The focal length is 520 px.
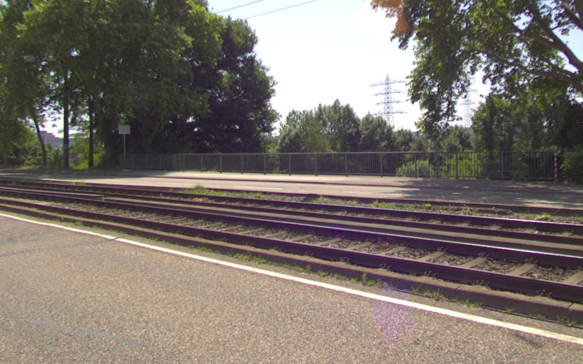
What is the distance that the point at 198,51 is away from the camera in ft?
156

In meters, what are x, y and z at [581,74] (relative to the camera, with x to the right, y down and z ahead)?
(13.37, -4.78, 23.01)

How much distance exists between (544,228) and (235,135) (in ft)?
145

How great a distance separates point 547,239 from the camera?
8.25m

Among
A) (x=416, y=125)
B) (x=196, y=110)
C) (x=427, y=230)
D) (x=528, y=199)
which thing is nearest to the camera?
(x=427, y=230)

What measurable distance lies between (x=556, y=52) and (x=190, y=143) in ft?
119

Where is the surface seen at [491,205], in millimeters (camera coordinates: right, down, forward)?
(5406, 609, 13907)

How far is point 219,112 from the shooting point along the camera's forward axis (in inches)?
1959

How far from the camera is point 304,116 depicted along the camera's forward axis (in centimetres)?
7910

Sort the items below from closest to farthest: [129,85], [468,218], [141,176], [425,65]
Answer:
[468,218] < [425,65] < [141,176] < [129,85]

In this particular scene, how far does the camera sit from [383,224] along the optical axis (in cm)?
1048

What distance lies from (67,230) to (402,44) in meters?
15.9

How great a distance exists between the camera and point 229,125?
50881 millimetres

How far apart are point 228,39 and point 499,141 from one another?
4480 cm

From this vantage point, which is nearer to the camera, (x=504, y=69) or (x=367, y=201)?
(x=367, y=201)

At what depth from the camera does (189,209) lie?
1526 cm

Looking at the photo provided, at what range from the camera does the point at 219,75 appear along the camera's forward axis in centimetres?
5217

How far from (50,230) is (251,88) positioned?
140 feet

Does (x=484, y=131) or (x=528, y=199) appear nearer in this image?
(x=528, y=199)

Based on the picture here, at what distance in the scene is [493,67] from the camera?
28310mm

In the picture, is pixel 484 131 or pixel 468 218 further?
pixel 484 131

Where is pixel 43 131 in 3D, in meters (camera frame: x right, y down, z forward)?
(-29.21, -5.97, 64.00)

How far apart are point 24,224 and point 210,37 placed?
3551cm
